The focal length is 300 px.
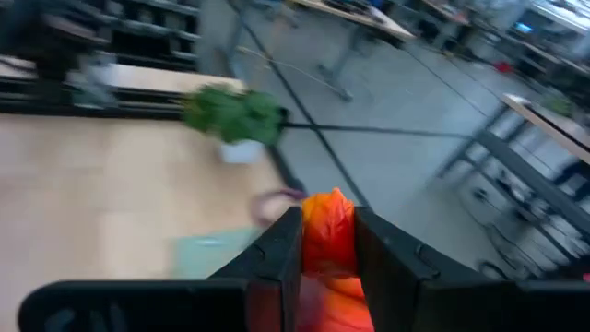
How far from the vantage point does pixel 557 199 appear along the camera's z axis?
199.2 cm

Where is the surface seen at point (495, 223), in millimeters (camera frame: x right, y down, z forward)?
(1626, 455, 2419)

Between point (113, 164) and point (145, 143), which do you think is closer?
point (113, 164)

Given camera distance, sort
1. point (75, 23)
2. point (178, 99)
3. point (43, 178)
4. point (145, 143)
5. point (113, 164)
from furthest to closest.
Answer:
point (178, 99), point (145, 143), point (113, 164), point (43, 178), point (75, 23)

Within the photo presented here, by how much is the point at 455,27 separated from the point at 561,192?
191.42 inches

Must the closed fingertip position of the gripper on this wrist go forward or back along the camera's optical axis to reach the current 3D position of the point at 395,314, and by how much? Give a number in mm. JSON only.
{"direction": "back", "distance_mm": 41}

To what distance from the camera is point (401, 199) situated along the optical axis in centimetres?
216.9

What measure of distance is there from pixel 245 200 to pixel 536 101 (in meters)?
2.501

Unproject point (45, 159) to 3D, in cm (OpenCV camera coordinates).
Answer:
(-36.3, -1.3, 42.6)

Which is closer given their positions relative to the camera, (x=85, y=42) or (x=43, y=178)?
(x=85, y=42)

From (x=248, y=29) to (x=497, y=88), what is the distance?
14.828 ft

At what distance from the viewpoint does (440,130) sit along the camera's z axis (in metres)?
3.403

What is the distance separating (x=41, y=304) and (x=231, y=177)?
1.688ft

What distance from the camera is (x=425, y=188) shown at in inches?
94.50

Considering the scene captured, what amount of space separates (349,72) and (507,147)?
1.982 meters

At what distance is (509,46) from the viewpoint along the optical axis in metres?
5.330

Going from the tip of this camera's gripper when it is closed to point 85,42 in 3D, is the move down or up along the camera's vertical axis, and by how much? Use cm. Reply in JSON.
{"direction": "up", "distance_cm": 15.5}

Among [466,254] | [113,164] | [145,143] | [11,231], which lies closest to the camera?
[11,231]

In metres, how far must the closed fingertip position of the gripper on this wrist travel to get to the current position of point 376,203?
2.001

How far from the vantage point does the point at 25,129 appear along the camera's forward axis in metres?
0.447

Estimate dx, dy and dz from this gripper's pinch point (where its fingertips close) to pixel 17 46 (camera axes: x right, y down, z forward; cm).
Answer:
(-27.0, -13.1, 16.5)

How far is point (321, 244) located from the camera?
0.093 m

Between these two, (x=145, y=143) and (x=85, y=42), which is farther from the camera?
(x=145, y=143)

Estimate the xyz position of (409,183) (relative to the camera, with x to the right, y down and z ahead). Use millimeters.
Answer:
(895, 127, 2357)

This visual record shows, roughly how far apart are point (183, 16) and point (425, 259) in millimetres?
2299

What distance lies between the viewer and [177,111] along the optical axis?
584mm

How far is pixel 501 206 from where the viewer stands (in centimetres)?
265.5
